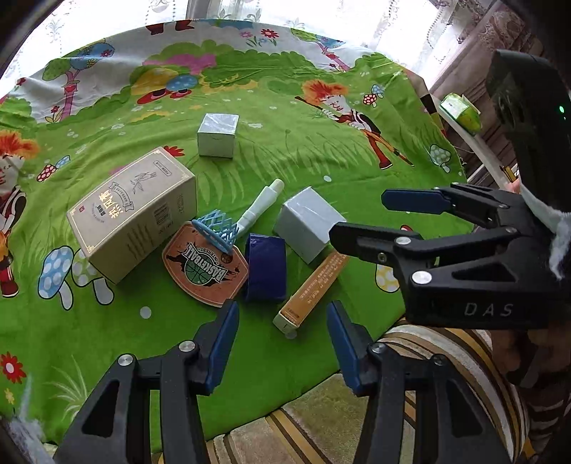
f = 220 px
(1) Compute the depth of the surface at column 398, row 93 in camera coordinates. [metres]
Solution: ~0.349 metres
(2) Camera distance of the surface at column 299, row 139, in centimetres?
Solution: ~27.4 centimetres
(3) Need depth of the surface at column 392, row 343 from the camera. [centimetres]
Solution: ~15.5 centimetres
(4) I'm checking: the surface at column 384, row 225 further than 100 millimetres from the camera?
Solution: yes
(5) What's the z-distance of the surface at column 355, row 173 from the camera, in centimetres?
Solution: ~27.0 centimetres
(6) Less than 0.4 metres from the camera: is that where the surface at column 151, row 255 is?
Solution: yes
